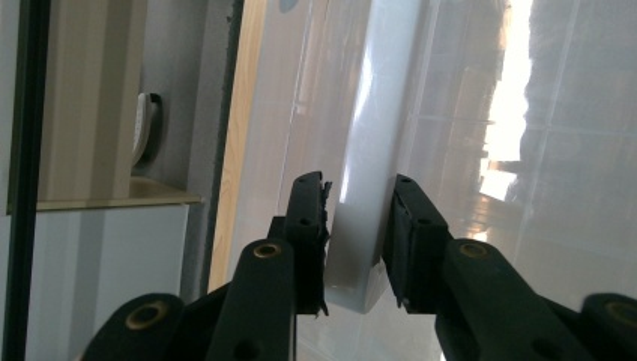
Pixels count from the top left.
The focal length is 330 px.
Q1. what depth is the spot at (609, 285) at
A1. around 21.9 centimetres

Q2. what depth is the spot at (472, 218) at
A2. around 27.2 centimetres

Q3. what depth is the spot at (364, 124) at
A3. around 8.9 centimetres

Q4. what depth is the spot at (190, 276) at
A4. around 151.4 centimetres

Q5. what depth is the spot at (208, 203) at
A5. around 149.9 centimetres

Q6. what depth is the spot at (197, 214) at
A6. around 149.9 centimetres

